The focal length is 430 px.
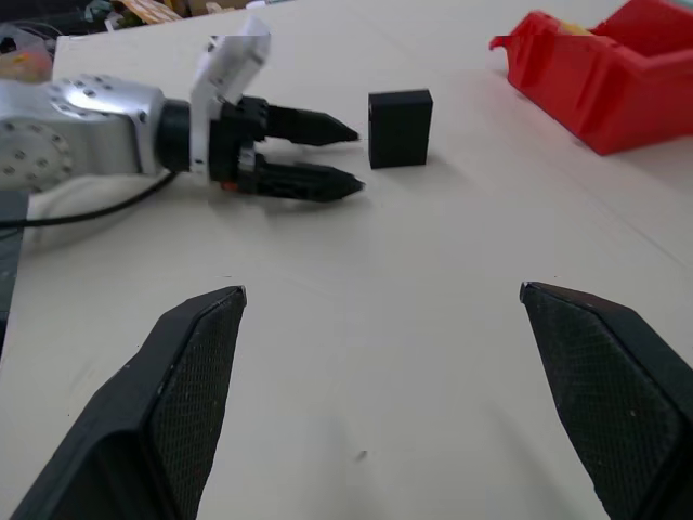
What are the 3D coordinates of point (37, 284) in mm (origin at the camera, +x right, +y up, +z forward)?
(-198, -16, 276)

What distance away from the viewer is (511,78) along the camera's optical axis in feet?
1.396

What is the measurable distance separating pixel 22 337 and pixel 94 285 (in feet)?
0.158

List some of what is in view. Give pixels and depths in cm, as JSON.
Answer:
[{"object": "box", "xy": [400, 129], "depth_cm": 31.9}]

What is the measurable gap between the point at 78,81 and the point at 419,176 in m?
0.250

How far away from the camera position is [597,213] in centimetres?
31.1

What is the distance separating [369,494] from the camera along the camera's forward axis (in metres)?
0.187

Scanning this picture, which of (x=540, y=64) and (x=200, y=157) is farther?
(x=540, y=64)

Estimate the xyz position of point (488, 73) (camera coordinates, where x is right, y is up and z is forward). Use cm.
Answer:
(15.7, 19.8, 45.0)

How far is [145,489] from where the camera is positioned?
6.0 centimetres

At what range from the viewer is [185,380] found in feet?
0.220

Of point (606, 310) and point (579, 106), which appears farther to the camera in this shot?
point (579, 106)

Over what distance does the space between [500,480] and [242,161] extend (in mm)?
234

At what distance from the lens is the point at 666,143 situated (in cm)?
36.0

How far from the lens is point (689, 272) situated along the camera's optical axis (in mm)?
269

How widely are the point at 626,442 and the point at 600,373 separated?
0.011 metres

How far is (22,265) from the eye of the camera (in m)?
0.287

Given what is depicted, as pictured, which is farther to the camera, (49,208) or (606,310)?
(49,208)
